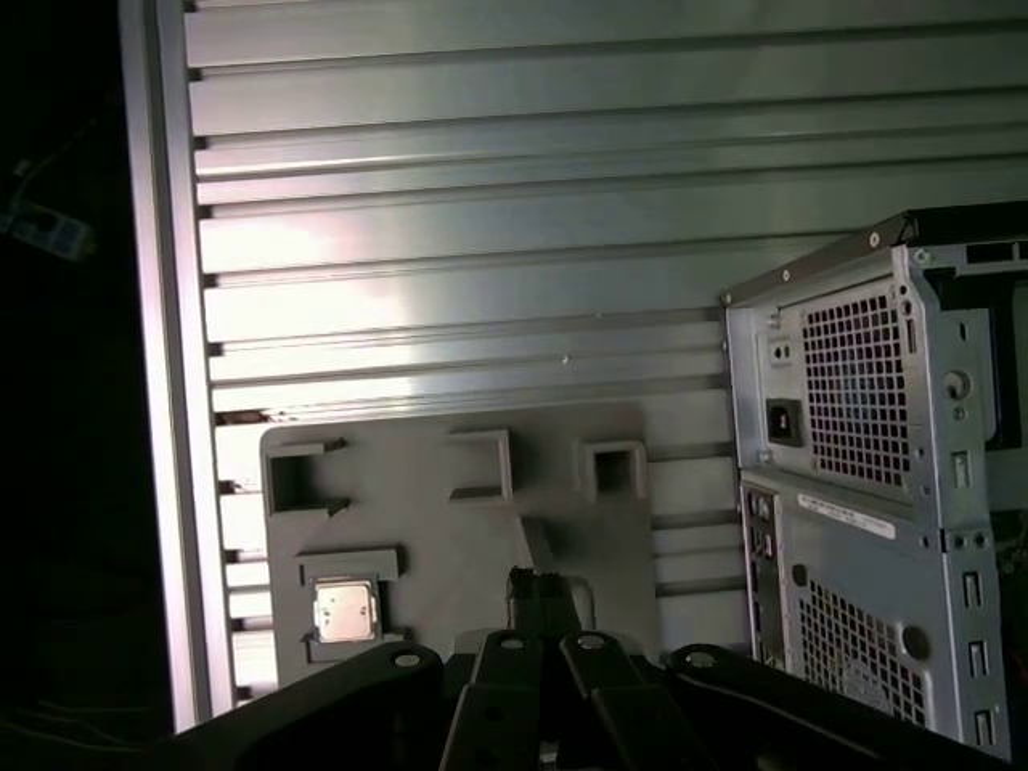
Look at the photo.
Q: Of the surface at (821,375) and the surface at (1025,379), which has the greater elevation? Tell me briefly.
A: It's the surface at (1025,379).
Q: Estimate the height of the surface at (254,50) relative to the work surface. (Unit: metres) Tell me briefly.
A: It's 0.000m up.
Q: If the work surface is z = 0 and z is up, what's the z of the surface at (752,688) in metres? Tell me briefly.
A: It's 0.268m up.
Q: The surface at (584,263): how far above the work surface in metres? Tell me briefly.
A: Its height is 0.000m.
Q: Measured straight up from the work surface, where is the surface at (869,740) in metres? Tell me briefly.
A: Its height is 0.285m.
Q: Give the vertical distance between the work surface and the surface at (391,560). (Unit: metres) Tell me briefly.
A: It's 0.016m up.
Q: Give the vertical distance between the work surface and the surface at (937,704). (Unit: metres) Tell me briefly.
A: It's 0.160m up.
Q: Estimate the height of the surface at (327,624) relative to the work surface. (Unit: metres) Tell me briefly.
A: Its height is 0.019m.
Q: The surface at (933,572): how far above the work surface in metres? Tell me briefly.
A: It's 0.165m up.
